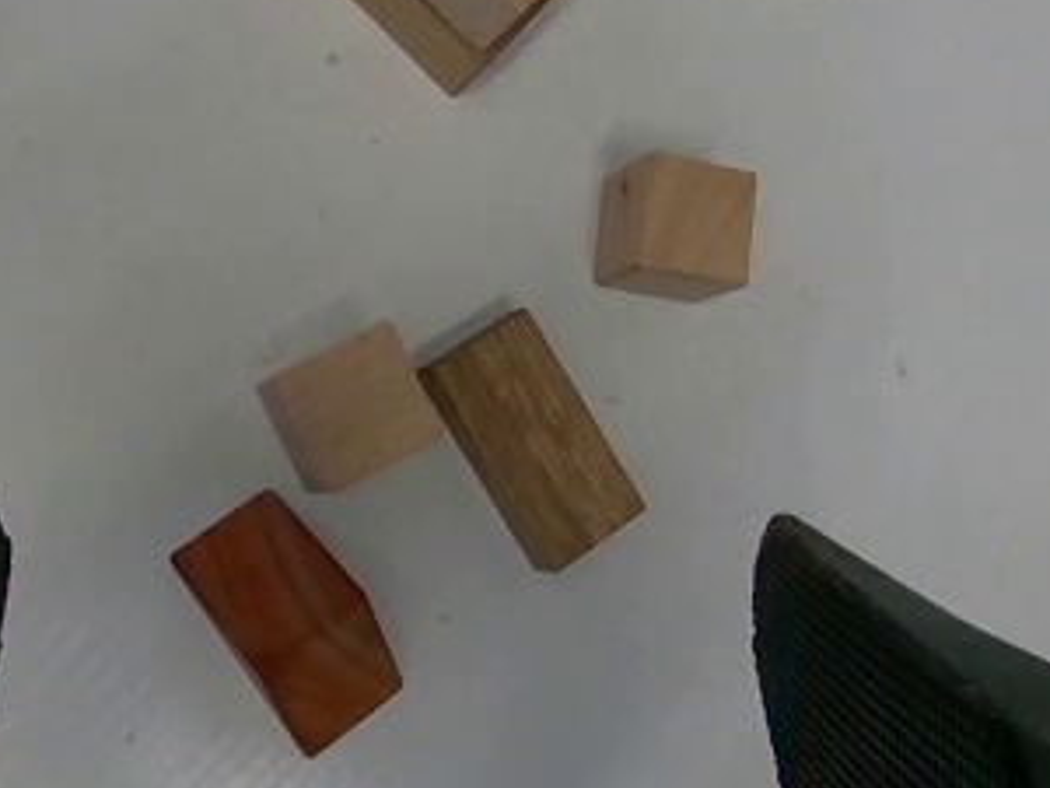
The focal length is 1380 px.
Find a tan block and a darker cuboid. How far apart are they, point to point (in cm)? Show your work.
Tan block: at (351, 408), depth ≈ 30.9 cm
Darker cuboid: at (533, 439), depth ≈ 33.7 cm
Offset in the image plane ≈ 4.4 cm
Depth offset = 33.7 − 30.9 = 2.8 cm
Distance = √(offset in the image plane² + depth offset²) = √(4.4² + 2.8²) = 5.2 cm
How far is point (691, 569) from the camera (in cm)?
36.0
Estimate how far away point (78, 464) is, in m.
0.32
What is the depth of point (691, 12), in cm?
37.5
